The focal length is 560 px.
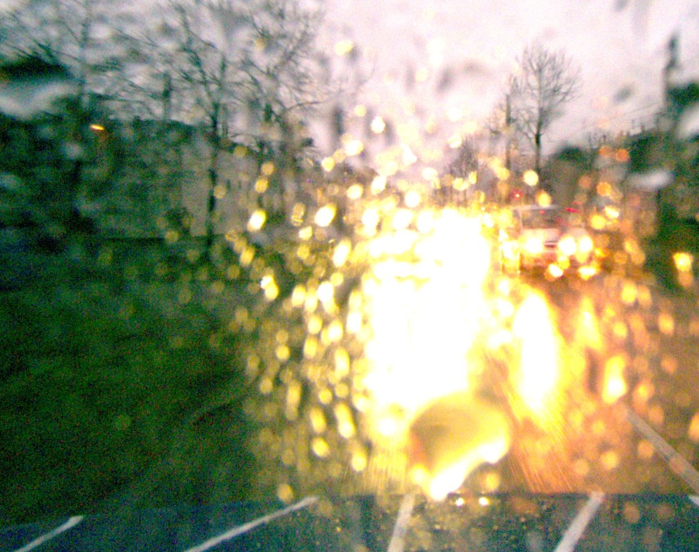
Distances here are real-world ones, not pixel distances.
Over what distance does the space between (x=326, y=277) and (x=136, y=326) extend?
4942 mm

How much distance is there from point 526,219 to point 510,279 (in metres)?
1.46

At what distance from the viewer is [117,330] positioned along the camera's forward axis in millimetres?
8170

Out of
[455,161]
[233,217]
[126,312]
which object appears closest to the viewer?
[126,312]

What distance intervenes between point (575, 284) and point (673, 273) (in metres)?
2.00

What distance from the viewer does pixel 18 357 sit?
679cm

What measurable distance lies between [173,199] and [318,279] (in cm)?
2057

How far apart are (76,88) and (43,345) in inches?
658

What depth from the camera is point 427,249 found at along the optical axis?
15.3 metres

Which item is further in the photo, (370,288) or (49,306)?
(370,288)

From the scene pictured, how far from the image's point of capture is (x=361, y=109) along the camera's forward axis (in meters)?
20.2

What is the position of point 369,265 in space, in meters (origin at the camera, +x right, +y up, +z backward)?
(0.67, 0.34, -16.95)

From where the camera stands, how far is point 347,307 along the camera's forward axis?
9839 millimetres

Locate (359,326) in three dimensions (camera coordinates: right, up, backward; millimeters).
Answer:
(198, -708, -8190)

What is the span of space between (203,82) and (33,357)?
11.4 meters

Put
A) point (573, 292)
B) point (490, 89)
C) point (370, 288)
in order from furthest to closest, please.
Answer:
point (490, 89) → point (370, 288) → point (573, 292)

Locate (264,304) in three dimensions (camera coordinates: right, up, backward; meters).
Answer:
(-1.44, -0.48, -10.22)

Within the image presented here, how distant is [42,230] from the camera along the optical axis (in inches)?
858

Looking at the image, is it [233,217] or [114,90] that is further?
[233,217]

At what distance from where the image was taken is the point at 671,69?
10663mm

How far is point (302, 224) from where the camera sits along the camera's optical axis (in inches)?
2367

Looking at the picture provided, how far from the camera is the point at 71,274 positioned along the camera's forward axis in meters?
14.8
